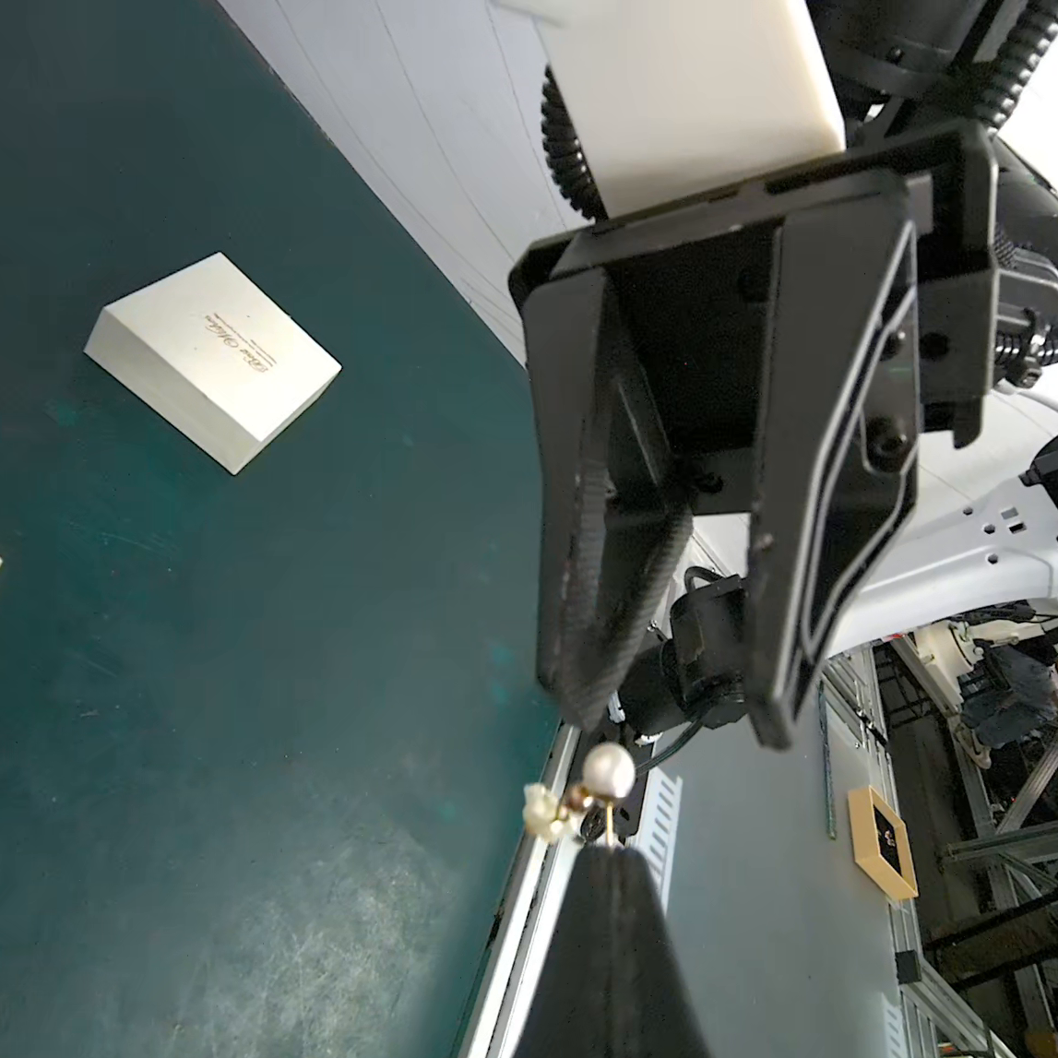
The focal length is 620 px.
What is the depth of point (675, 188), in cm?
12.2
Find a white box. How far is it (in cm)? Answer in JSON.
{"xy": [196, 339], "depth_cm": 33.7}
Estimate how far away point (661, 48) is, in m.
0.102
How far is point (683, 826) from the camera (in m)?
0.512
